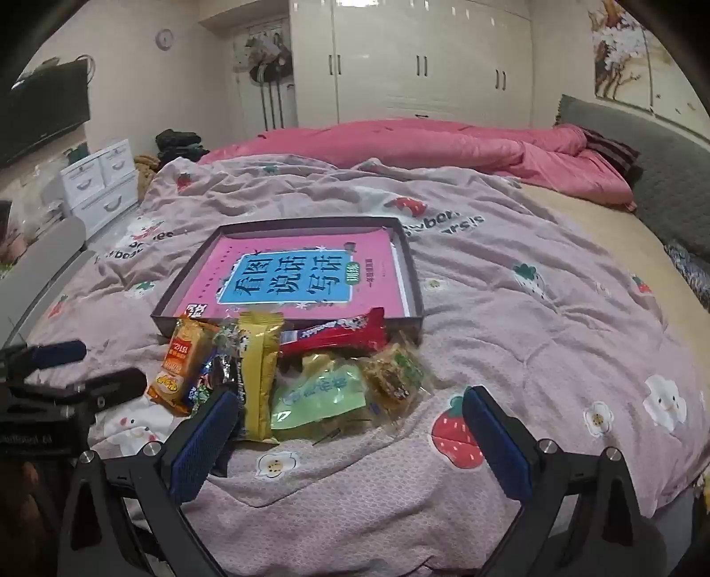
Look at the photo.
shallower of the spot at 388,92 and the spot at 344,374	the spot at 344,374
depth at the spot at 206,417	83 mm
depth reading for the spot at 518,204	461 mm
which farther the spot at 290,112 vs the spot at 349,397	the spot at 290,112
